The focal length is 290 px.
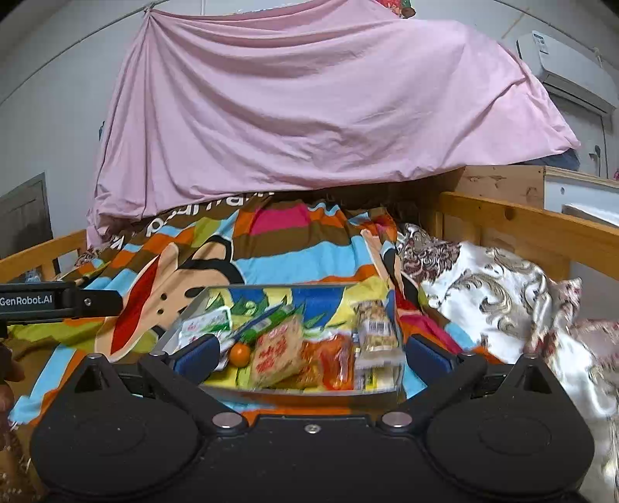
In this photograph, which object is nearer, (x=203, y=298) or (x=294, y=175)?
(x=203, y=298)

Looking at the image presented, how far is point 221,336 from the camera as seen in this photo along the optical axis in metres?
0.419

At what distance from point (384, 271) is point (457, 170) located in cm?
33.6

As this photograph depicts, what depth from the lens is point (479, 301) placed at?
1.122 ft

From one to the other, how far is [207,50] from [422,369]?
1065 mm

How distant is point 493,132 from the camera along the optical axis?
53.9cm

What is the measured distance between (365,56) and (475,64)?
0.298 m

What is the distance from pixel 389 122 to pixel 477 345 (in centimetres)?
54.4

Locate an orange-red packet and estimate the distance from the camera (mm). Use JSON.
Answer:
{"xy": [333, 362], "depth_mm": 323}

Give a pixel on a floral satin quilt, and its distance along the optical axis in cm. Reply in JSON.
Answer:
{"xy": [495, 294], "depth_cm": 33.2}

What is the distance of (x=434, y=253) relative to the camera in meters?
0.527

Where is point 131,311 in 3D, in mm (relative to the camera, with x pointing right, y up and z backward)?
(-350, -85, -475)

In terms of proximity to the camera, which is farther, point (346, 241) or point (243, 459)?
point (346, 241)

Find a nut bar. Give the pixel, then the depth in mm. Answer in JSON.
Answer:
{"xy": [377, 329], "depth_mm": 337}

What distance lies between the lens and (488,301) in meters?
0.332

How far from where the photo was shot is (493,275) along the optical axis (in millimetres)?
360

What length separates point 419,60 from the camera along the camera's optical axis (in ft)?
1.810

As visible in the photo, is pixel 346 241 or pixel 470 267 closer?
pixel 470 267

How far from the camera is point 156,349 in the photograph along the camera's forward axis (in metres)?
0.383

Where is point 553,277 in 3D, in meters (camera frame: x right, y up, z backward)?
(0.342, -0.015, -0.305)

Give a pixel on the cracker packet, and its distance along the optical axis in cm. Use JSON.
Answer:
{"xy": [277, 352], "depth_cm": 34.7}

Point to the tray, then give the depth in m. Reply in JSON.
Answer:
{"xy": [271, 290], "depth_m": 0.528}
